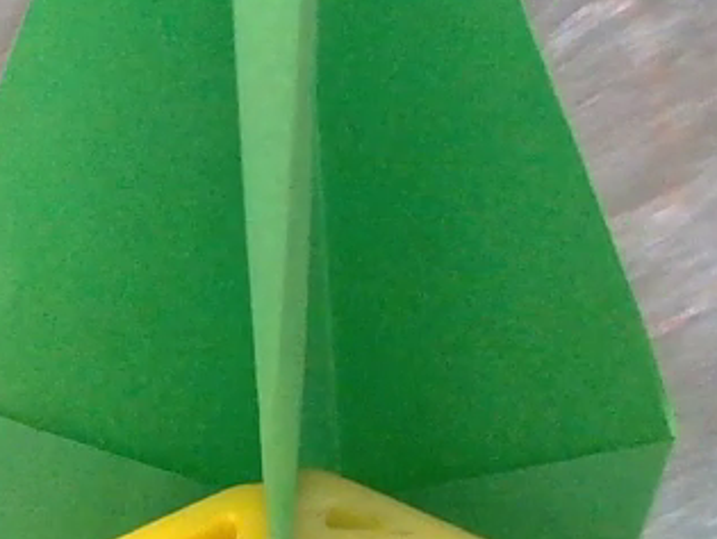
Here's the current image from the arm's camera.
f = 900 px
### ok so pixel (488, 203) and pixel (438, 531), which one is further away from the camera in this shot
Pixel (488, 203).

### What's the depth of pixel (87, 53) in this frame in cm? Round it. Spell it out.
Nine centimetres.

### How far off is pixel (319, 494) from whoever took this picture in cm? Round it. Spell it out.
Nine centimetres.

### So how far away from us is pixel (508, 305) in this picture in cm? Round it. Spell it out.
Ten centimetres.

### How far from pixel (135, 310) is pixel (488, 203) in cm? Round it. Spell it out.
Four centimetres.

